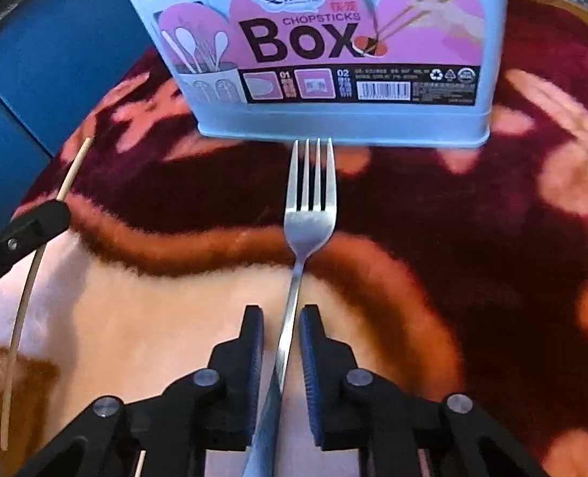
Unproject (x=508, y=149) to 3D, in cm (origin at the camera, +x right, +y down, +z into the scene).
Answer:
(12.0, -4.8, 15.1)

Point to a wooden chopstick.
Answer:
[27,289]

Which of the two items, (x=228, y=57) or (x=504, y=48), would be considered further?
(x=504, y=48)

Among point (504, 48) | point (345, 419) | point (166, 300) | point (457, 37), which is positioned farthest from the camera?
point (504, 48)

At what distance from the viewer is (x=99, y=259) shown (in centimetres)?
16.4

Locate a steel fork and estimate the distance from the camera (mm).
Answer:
[310, 214], 148 mm

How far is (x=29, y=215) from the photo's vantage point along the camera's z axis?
0.124 meters

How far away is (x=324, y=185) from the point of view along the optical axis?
0.505ft

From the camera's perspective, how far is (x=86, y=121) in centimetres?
27.7

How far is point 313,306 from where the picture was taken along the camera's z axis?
0.119 m

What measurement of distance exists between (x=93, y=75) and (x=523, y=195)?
69.9cm

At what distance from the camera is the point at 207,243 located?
0.505ft

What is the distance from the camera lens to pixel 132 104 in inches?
10.50

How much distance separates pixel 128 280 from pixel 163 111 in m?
0.158

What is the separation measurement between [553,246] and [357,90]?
11.9 cm

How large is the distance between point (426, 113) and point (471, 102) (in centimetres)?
2.5

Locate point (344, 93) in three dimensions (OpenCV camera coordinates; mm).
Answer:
(26, -72, 151)

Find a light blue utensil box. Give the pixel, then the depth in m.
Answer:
[440,122], 0.152 m

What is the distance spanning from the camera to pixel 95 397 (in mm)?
122

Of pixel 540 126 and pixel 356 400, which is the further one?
pixel 540 126
